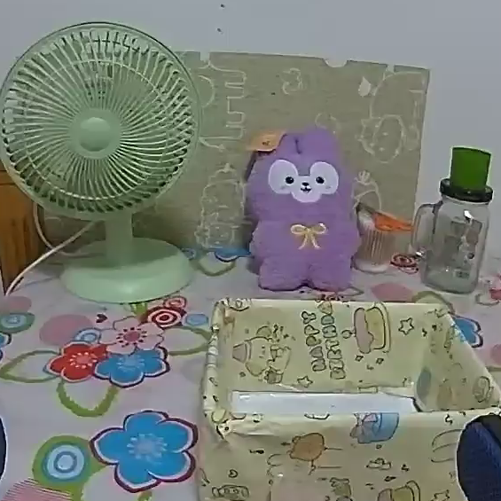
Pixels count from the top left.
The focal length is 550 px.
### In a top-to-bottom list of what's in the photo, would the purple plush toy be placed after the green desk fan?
yes

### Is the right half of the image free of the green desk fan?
yes

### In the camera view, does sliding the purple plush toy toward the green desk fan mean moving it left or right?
left

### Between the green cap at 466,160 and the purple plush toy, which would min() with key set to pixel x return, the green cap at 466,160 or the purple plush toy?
the purple plush toy

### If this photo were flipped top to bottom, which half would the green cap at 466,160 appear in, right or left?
right

